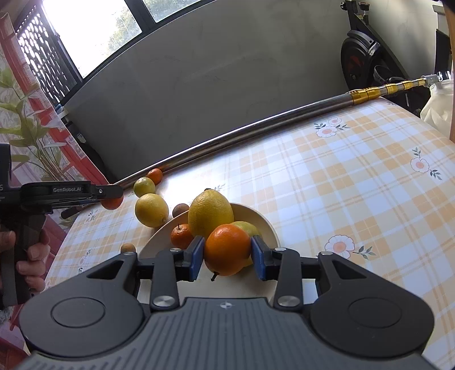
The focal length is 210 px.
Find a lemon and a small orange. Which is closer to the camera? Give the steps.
Lemon: pixel (150, 210), depth ≈ 31.7 cm
Small orange: pixel (182, 238), depth ≈ 26.1 cm
Comparison: 26.1 < 31.7
Closer to the camera: small orange
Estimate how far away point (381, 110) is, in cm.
30.8
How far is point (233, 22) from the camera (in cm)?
100.0
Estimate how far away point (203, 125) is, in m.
1.463
